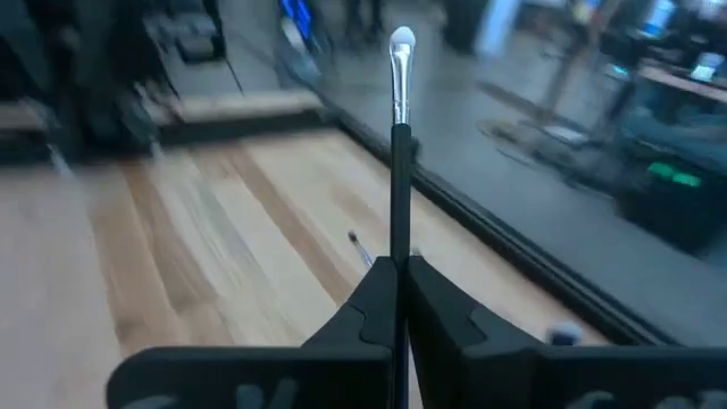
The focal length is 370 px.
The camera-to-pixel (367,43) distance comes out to 4.4 metres.
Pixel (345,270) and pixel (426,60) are 4.8 metres apart.
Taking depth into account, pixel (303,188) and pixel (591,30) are 3.0 metres apart.
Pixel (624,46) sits 2.6 metres from the camera.
